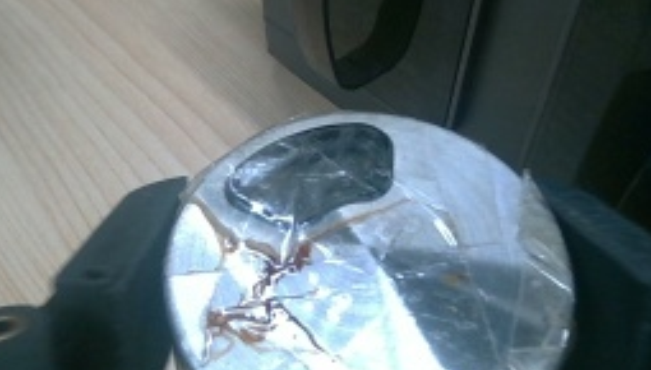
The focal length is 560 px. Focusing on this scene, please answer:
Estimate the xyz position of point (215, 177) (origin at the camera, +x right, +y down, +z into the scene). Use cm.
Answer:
(-1.7, -0.1, 8.6)

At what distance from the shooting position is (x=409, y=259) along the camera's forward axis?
77 mm

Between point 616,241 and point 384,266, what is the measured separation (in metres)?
0.03

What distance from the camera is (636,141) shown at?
0.459ft

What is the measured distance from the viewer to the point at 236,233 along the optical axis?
0.260ft

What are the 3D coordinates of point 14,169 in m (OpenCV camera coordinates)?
(-0.136, -0.007, 0.237)

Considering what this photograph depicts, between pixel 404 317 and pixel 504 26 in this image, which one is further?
pixel 504 26

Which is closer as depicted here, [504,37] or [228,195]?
[228,195]

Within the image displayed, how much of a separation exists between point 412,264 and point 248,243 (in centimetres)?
2.3

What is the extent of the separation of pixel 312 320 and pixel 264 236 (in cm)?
1.4

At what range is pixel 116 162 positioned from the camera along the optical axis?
0.24 m

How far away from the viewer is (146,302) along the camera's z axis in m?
0.07

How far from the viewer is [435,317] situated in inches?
2.84

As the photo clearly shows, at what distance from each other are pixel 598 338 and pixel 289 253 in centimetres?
4.4

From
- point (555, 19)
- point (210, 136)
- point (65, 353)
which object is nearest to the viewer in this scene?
point (65, 353)

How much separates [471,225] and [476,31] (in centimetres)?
10.7

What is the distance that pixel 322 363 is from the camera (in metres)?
0.07

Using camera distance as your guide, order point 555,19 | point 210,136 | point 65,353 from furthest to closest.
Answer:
point 210,136 → point 555,19 → point 65,353

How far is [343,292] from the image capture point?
0.07 metres

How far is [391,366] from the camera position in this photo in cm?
6.8

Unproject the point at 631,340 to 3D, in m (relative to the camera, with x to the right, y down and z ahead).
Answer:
(0.039, 0.020, 0.072)

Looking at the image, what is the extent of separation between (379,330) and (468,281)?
0.01 meters

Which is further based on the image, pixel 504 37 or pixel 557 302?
pixel 504 37
